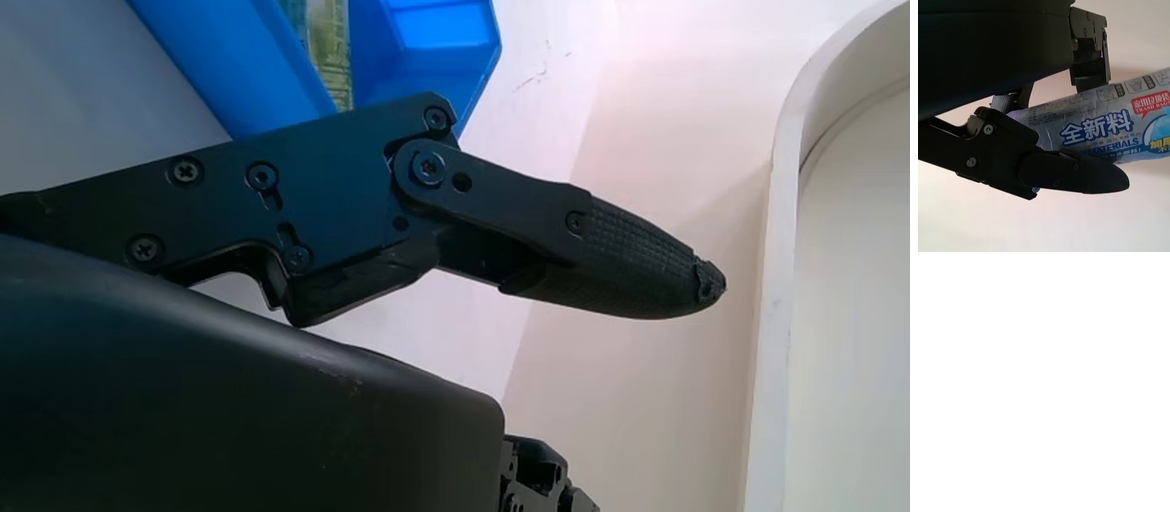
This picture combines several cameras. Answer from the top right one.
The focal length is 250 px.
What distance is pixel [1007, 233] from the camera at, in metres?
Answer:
~0.42 metres
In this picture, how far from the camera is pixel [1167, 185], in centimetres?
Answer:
~38 centimetres
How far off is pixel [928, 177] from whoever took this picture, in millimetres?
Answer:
~435 millimetres
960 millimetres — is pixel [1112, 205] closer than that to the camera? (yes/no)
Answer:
yes
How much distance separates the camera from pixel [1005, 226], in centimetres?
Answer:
~42 centimetres
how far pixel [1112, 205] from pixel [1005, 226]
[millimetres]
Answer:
~183 millimetres
